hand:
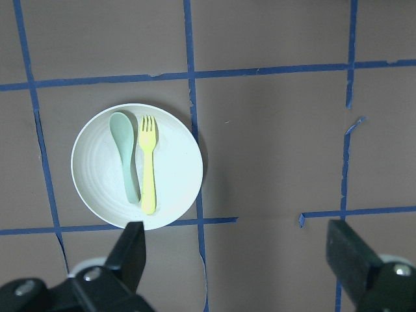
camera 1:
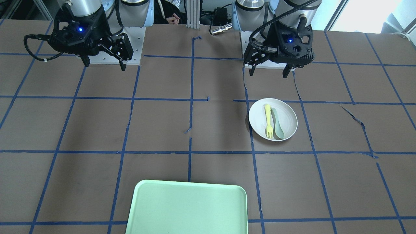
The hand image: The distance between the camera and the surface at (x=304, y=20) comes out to 439 mm.
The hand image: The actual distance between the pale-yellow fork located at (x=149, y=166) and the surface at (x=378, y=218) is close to 391 mm.
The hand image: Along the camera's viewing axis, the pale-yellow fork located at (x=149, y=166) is 477 mm out.
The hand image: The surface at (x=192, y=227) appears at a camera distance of 513 mm.
